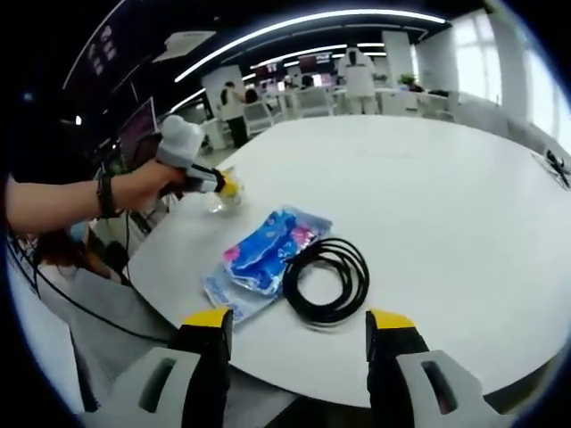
From the camera, how far is the point at column 434, row 118 in feet?
Answer: 6.8ft.
Say the depth of the point at column 252, row 90. Answer in feet.
Answer: 7.2ft.
From this vantage point, how far off is the point at column 292, row 111 in feet?
Answer: 10.1ft.
